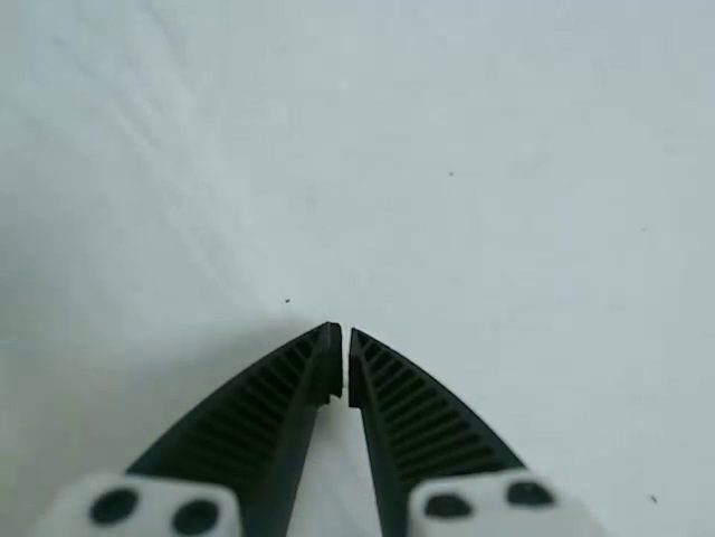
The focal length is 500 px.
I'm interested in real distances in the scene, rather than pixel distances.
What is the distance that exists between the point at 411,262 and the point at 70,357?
0.093 m

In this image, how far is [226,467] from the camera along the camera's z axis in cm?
8.3

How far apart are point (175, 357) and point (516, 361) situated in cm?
9.1

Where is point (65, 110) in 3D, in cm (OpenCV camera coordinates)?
(-8.1, -4.2, 13.4)

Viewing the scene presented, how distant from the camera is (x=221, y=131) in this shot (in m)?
0.136

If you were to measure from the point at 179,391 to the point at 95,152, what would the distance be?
0.067 metres

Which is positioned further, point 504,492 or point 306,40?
point 306,40

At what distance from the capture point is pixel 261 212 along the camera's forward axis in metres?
0.135

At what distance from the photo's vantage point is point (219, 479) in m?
0.080

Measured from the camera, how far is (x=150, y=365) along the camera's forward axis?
0.133m

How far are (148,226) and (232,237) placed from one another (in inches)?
0.88

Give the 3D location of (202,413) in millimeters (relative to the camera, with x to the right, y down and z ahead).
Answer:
(-31, 27, 95)

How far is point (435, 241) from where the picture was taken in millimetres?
137

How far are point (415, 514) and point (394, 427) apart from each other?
0.022 meters

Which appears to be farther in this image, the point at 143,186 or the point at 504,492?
the point at 143,186

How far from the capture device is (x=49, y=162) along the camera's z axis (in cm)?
13.4

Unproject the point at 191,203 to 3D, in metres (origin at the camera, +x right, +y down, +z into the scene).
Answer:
(-0.047, -0.018, 0.135)

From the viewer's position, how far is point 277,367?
0.112m

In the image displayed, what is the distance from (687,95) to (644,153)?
0.83 inches

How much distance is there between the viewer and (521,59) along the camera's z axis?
139 mm

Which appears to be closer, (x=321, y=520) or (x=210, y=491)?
(x=210, y=491)
